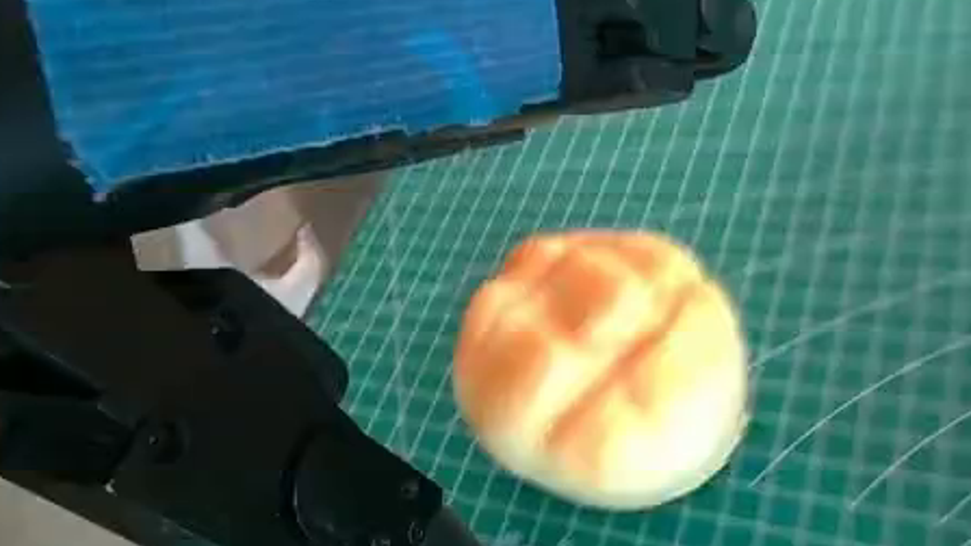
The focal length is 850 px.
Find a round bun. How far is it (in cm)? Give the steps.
Pixel: (603, 375)
Edges: (454, 370), (746, 370)
Apparent size = 746 - 454 = 292 px
True size: about 7.4 cm
Depth = focal length * true size / apparent size = 850 * 7.4 / 292 = 21.5 cm
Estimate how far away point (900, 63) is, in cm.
28.8
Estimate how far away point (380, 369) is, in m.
0.287
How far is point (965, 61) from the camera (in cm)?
27.9
